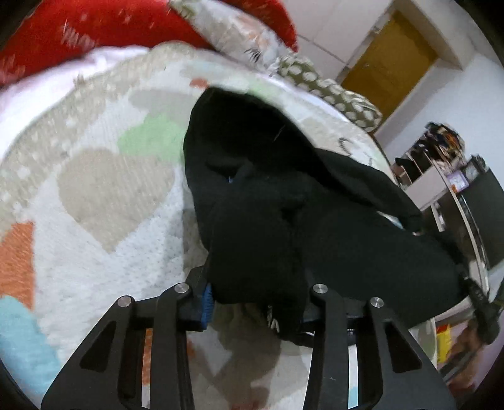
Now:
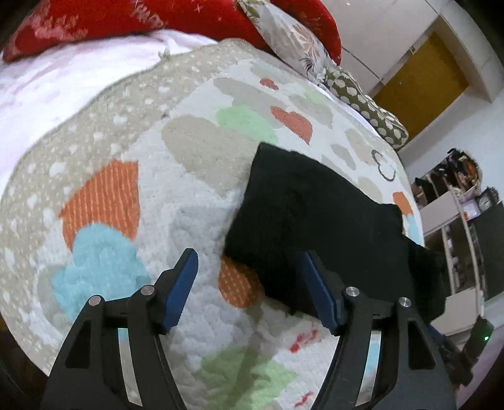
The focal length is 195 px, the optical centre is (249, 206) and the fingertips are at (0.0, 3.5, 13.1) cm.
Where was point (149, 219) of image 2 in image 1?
[44, 287]
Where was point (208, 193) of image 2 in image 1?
[95, 249]
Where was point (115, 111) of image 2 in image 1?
[21, 162]
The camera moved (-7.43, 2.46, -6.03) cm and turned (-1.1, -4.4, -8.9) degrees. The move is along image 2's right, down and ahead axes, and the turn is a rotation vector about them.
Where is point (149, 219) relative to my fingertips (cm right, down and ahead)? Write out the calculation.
In image 1: (44, 287)
Lens distortion: too large to triangulate
Estimated depth ≈ 14.3 cm
Right of the camera ≈ -8.2 cm
Down from the camera ≈ 1.1 cm
Offset = (right, down, depth) - fingertips = (-8.2, 1.1, 14.3) - (0.0, 3.5, 13.1) = (-8.2, -2.4, 1.2) cm
Between the fingers? no
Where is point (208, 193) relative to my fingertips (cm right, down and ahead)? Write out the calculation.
In image 1: (95, 249)
Lens distortion: too large to triangulate
Estimated depth ≈ 18.2 cm
Right of the camera = (x - centre x) * depth / focal length = (208 - 249) * 18.2 / 195 = -3.8 cm
Down from the camera = (y - centre y) * depth / focal length = (193 - 206) * 18.2 / 195 = -1.2 cm
Offset = (right, down, depth) - fingertips = (-3.8, -1.2, 18.2) - (0.0, 3.5, 13.1) = (-3.8, -4.7, 5.1) cm
Between the fingers? no
